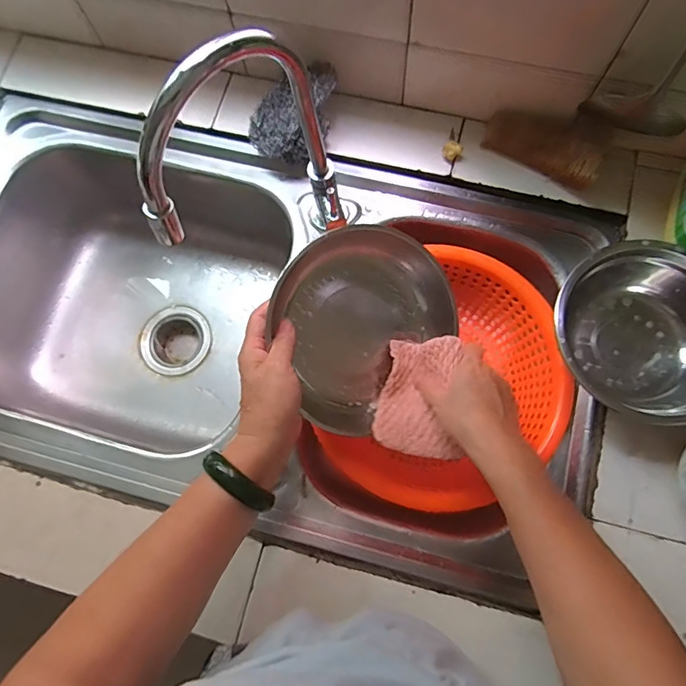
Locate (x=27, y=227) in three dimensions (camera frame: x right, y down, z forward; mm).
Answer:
(-398, -146, 620)

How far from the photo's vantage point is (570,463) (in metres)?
0.47

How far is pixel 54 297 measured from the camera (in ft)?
2.20

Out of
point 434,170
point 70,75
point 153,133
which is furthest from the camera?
point 70,75

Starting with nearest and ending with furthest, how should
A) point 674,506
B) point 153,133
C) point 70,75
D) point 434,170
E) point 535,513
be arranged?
1. point 153,133
2. point 535,513
3. point 674,506
4. point 434,170
5. point 70,75

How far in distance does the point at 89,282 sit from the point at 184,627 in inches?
20.36

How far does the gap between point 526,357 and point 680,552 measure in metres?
0.22

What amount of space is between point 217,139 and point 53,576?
0.48 meters

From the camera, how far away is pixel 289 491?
477 mm

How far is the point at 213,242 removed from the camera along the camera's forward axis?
0.77 m

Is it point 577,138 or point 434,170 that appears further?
point 434,170

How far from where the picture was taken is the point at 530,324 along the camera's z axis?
52.5cm

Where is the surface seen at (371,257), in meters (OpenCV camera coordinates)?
(0.026, -0.079, 0.450)

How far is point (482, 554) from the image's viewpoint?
1.471 ft

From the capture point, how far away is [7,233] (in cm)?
60.1

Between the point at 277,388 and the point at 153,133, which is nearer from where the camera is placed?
the point at 153,133

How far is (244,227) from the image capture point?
78.1 centimetres

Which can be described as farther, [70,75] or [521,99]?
[70,75]

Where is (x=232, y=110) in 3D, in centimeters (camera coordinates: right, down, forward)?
(-13.3, -27.9, 58.9)

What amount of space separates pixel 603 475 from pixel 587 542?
0.467 ft

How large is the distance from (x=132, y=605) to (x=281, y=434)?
0.15 metres

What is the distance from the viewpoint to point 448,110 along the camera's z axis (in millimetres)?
555

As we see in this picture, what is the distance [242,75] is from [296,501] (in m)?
0.50
